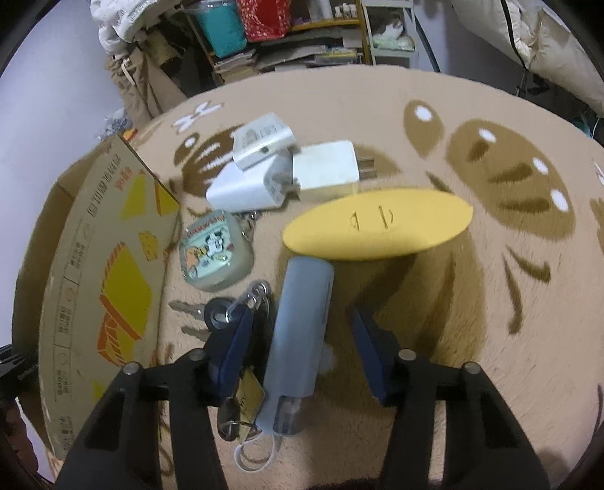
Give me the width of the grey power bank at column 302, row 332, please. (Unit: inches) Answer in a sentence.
Side to side, the width of the grey power bank at column 302, row 332 is about 1.1 inches.

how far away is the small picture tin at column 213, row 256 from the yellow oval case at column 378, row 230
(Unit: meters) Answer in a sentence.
In the real scene, the yellow oval case at column 378, row 230 and the small picture tin at column 213, row 256 are separated by 0.112 meters, point to point.

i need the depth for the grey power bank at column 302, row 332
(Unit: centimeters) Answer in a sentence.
The grey power bank at column 302, row 332 sits 12.2 centimeters from the camera.

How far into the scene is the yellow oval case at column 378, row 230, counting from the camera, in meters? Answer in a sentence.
Looking through the camera, the yellow oval case at column 378, row 230 is about 0.149 meters away.

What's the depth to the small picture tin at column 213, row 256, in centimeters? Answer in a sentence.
In this image, the depth of the small picture tin at column 213, row 256 is roughly 15.1 centimeters.

